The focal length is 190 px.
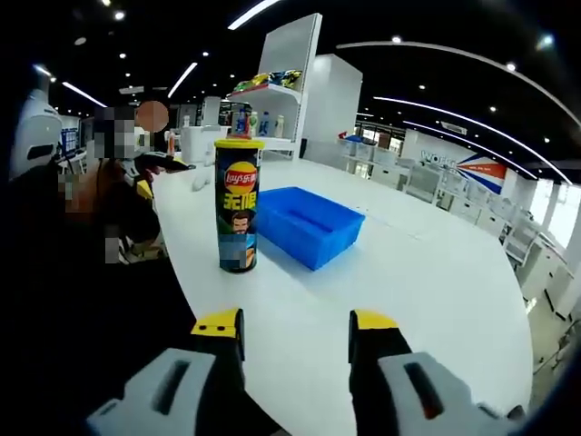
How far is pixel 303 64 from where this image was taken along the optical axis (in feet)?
3.592

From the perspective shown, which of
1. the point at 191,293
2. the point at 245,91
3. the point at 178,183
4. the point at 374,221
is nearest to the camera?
the point at 191,293

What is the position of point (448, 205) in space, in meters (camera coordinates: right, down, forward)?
(1.904, -0.167, 1.913)

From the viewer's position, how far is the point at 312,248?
320 mm

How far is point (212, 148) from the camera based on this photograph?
1.090 m

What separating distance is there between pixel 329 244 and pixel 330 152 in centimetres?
243.7

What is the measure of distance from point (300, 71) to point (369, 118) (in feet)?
17.019

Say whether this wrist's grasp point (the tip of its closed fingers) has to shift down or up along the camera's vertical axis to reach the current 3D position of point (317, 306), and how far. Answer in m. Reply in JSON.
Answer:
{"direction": "down", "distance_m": 0.076}

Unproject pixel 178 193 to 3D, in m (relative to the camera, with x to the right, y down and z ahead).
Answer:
(-0.439, -0.093, 0.584)

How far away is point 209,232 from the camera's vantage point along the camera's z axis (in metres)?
0.402

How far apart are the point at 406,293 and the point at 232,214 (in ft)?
1.077

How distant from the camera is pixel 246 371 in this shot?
156mm

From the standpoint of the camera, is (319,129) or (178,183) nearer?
(178,183)

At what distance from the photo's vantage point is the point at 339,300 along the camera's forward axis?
0.281 metres

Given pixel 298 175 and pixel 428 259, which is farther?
pixel 298 175

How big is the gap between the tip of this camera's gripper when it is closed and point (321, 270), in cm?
22.4

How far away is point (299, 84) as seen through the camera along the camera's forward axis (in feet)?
3.807

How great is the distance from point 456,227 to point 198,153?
1485mm

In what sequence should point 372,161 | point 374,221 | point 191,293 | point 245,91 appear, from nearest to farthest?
1. point 191,293
2. point 374,221
3. point 245,91
4. point 372,161

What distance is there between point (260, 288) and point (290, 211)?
299mm

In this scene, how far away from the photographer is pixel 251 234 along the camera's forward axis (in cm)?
27.9

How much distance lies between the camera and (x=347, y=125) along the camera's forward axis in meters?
3.231

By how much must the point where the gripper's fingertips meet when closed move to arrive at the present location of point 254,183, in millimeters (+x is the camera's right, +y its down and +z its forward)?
(-73, -102, 121)

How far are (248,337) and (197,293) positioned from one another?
0.350 feet

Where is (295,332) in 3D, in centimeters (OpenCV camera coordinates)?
(-0.6, 14.9, 21.8)

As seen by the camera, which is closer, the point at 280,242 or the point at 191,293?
the point at 191,293

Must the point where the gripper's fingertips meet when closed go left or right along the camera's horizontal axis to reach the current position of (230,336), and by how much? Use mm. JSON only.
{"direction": "left", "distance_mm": 43}
